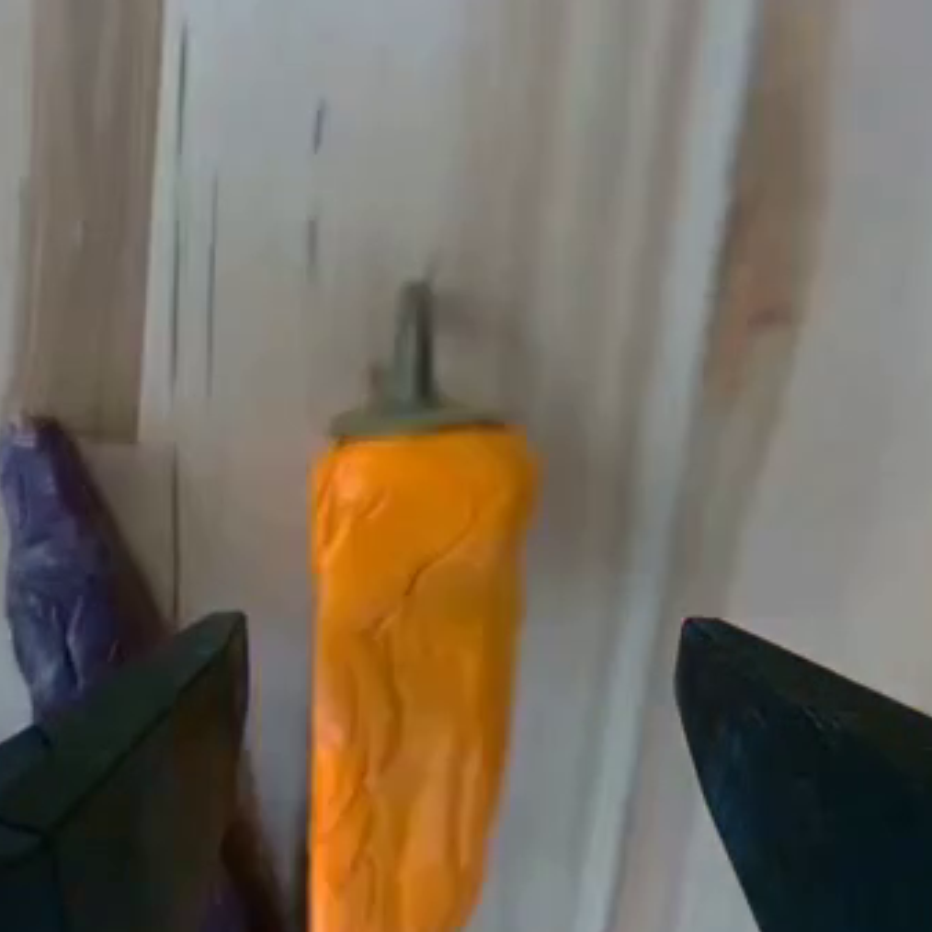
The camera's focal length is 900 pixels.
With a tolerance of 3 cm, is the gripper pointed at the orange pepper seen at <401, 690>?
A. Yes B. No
A.
